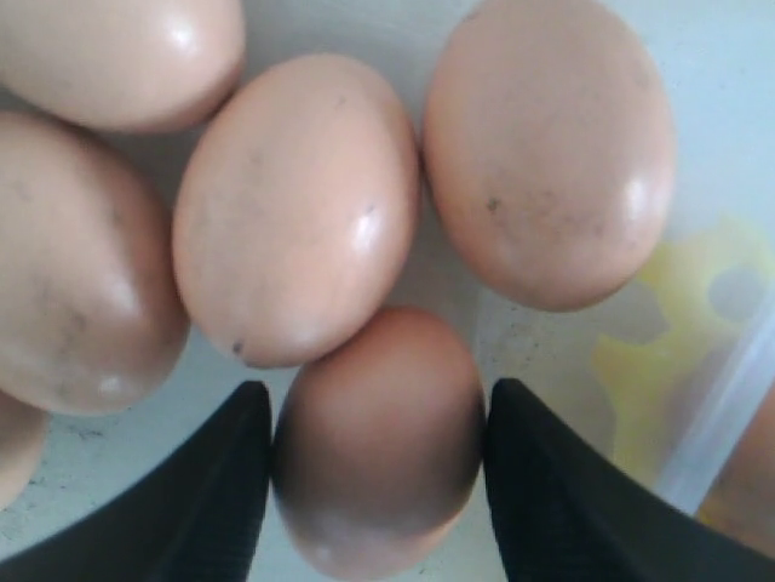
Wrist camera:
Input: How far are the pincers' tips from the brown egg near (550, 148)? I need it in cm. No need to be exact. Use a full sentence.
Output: From the end effector fingertips to the brown egg near (550, 148) it is 6 centimetres.
